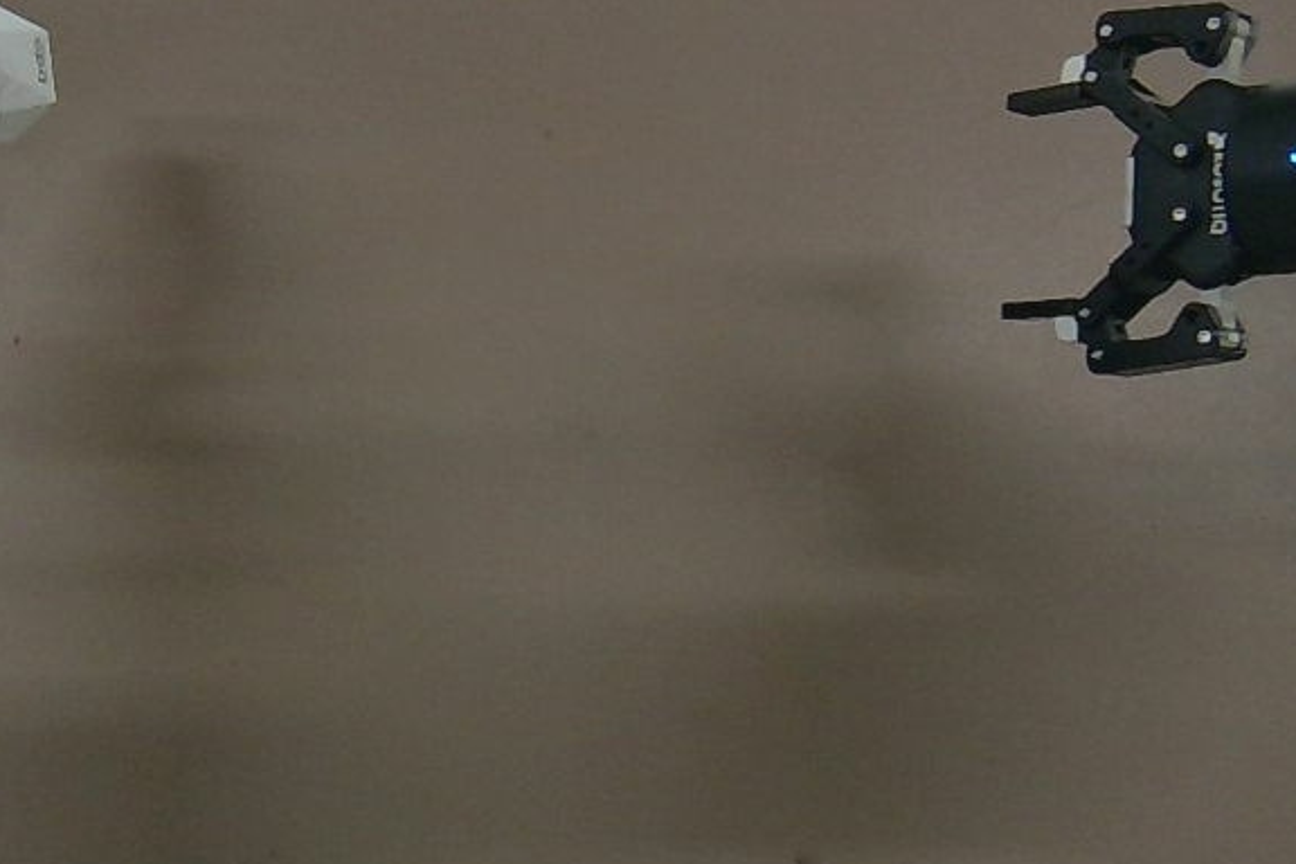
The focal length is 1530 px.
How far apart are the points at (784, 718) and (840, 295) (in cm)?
24.1
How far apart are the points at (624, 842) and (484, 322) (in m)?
0.298
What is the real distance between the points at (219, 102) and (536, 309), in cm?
21.8
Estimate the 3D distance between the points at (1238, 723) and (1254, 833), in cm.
6.1
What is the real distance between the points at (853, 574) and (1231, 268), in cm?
28.3
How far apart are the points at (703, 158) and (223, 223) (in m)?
0.275
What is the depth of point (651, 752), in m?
0.842
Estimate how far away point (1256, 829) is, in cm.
84.0
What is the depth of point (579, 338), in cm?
86.2
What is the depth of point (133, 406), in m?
0.858
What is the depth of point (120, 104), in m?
0.876
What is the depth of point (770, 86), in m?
0.877
